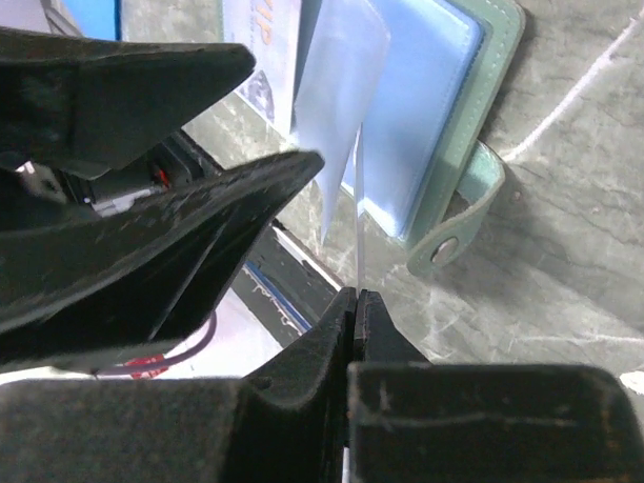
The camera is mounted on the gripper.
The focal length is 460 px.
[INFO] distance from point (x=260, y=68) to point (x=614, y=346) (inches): 7.3
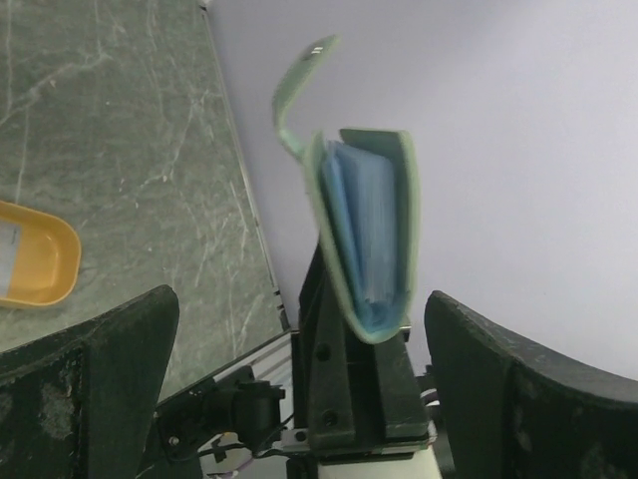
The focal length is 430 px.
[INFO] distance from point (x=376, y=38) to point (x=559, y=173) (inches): 14.9
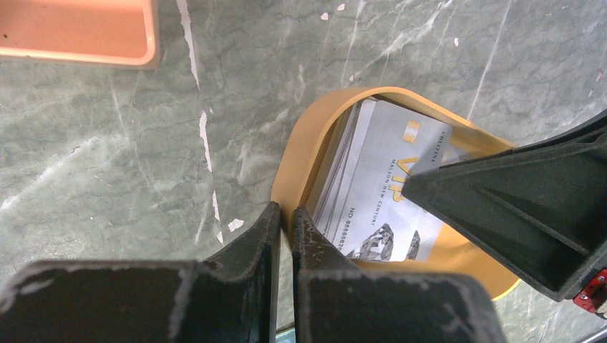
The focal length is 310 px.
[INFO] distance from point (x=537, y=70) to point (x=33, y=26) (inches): 11.9
